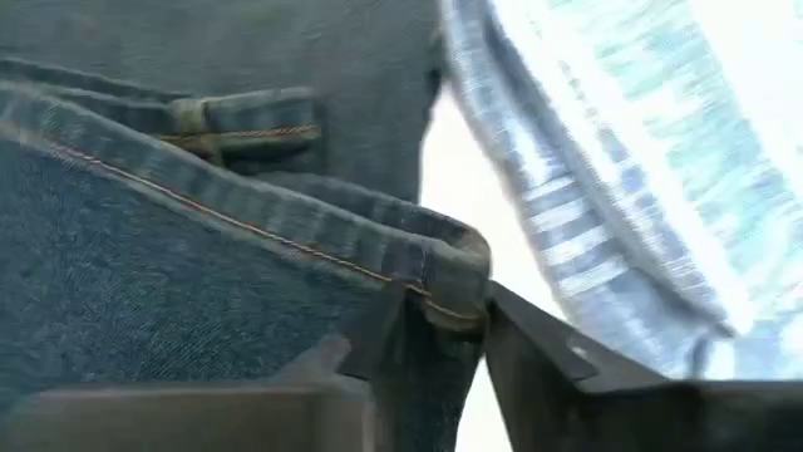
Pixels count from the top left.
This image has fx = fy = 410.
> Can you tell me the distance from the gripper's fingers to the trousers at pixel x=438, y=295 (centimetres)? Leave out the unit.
1.3
